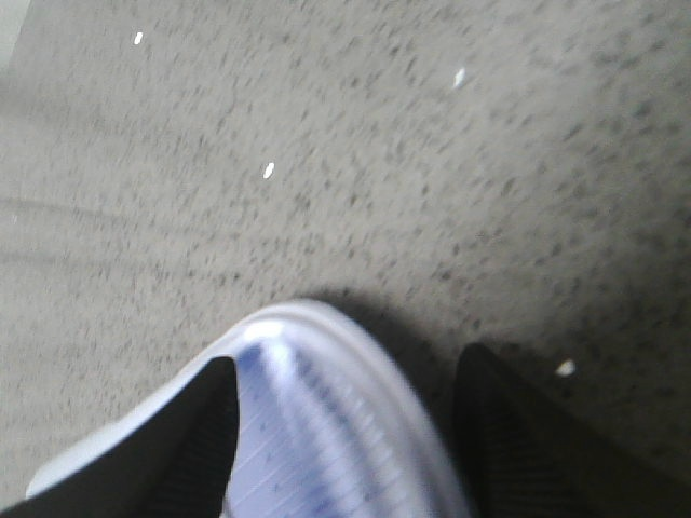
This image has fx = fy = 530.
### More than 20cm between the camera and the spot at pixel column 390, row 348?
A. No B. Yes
A.

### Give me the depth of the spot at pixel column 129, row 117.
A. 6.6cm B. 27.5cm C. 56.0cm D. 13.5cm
B.

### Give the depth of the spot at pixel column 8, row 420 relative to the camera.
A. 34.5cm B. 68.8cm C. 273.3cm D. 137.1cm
A.

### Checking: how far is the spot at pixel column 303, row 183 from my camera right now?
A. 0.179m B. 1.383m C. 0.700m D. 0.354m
A.

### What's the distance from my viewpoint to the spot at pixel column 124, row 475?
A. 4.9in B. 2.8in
B.

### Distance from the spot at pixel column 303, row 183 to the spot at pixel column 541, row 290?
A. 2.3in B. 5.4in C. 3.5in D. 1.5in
C.

